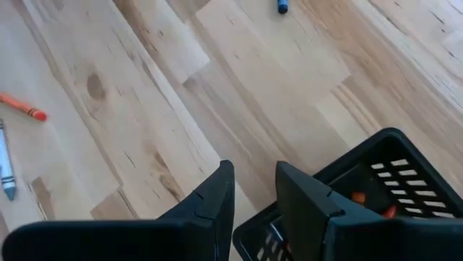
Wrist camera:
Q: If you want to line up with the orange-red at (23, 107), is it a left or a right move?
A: Left.
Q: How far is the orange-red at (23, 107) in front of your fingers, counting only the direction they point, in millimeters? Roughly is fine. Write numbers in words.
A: One hundred forty-one millimetres.
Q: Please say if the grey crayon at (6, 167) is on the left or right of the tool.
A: Left.
